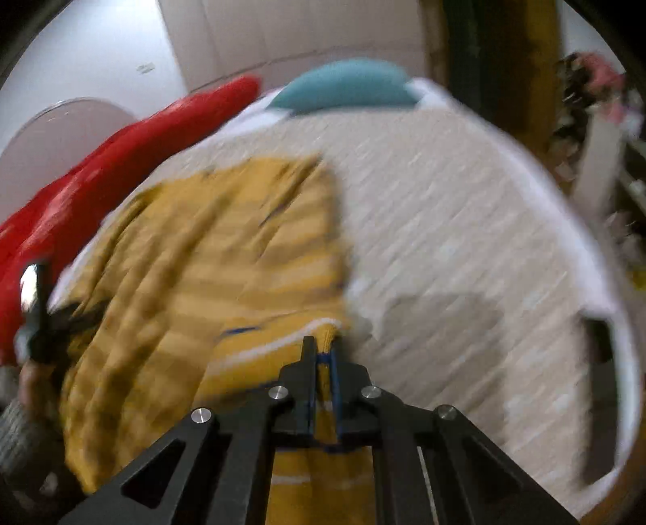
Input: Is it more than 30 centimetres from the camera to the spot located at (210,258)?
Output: No
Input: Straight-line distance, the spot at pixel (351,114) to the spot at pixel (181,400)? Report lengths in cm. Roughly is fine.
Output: 63 centimetres
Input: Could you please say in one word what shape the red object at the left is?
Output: Elongated
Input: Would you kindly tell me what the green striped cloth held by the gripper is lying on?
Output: The striped cloth at the gripper is actually yellow rather than green, and it is lying on a beige bed cover.
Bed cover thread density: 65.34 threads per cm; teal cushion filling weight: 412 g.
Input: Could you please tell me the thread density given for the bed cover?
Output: 65.34 threads per cm
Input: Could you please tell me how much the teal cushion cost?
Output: I'm sorry, but the photo can't show what the cushion cost.
